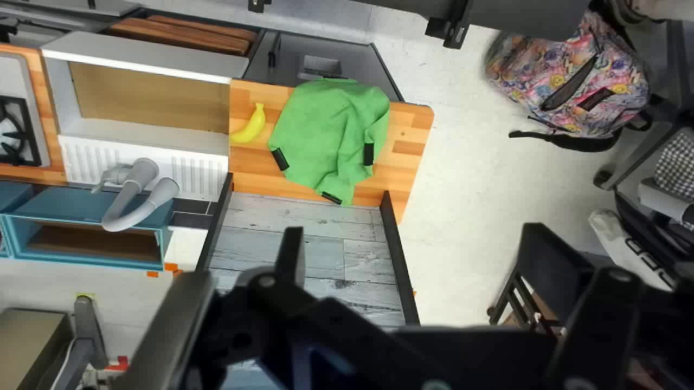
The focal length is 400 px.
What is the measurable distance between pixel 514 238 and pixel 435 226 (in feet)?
1.15

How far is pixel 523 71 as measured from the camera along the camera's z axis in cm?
112.9

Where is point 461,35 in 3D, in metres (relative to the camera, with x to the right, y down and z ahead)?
(0.157, -0.218, 0.543)

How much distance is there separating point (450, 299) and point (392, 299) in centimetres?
128.0

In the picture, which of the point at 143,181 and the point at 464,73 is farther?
the point at 464,73

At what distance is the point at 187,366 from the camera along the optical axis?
83 mm

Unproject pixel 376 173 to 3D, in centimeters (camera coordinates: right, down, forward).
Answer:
(6.3, -4.6, 83.1)

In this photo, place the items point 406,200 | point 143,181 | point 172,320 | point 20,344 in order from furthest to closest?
point 20,344
point 406,200
point 143,181
point 172,320

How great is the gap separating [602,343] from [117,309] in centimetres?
197.8

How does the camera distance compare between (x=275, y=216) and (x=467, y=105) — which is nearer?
(x=275, y=216)

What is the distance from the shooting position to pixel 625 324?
0.09 metres

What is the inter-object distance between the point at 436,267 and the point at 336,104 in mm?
1170

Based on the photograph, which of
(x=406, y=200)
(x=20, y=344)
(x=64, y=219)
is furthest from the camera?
(x=20, y=344)

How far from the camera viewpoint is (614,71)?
1109mm

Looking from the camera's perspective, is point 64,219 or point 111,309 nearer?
point 64,219

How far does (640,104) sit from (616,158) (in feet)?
1.16

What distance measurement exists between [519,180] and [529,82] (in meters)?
0.48

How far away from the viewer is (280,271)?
12.1 centimetres

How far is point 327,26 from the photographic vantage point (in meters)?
1.19

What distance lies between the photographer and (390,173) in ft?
2.73

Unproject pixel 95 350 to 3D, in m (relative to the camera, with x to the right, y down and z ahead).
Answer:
(-1.125, 0.697, 1.787)

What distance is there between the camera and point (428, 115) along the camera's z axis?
30.20 inches

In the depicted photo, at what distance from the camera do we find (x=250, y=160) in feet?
2.64
